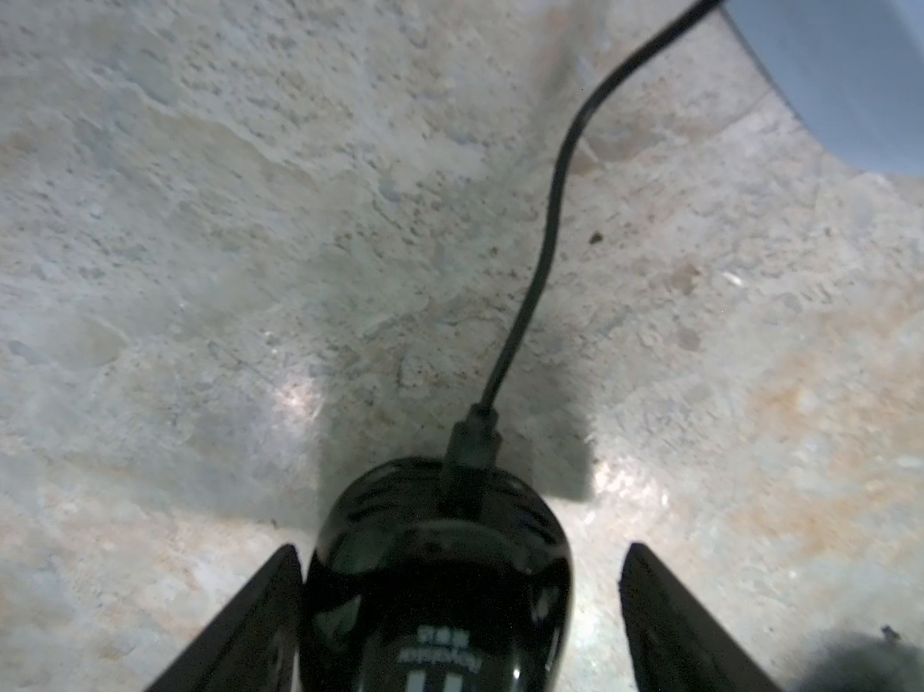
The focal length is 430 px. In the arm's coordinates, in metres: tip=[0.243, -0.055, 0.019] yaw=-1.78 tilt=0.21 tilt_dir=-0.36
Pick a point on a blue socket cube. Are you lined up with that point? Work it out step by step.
Blue socket cube: pixel (923, 35)
Spot straight below the gripper: (463, 560)
Offset right in the image ~ 0.061 m
Offset up in the image ~ 0.092 m
Image right, in the arm's axes = (cos(yaw), sin(yaw)) = (cos(-1.78), sin(-1.78)) = (-0.208, -0.978)
Image up, in the arm's axes = (-sin(yaw), cos(yaw)) = (0.978, -0.208)
Move = offset right * image right + offset up * image up = 0.061 * (-0.208, -0.978) + 0.092 * (0.978, -0.208) = (0.077, -0.079) m
New position = tip + move = (0.243, -0.055) + (0.077, -0.079) = (0.320, -0.134) m
Distance to move = sqrt(0.077**2 + (-0.079)**2) = 0.110 m
Lined up (within 0.02 m)? 0.110 >= 0.02, so no
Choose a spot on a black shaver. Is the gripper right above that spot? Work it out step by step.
Black shaver: pixel (434, 587)
Spot straight below the gripper: (463, 560)
Offset right in the image ~ -0.005 m
Offset up in the image ~ 0.013 m (measured in the arm's xy plane; from this camera angle, the point appears below the landing spot)
Image right, in the arm's axes = (cos(yaw), sin(yaw)) = (cos(-1.78), sin(-1.78)) = (-0.208, -0.978)
Image up, in the arm's axes = (-sin(yaw), cos(yaw)) = (0.978, -0.208)
Move = offset right * image right + offset up * image up = -0.005 * (-0.208, -0.978) + 0.013 * (0.978, -0.208) = (0.014, 0.002) m
New position = tip + move = (0.243, -0.055) + (0.014, 0.002) = (0.257, -0.053) m
Distance to move = sqrt(0.014**2 + 0.002**2) = 0.014 m
Lined up (within 0.02 m)? 0.014 < 0.02, so yes
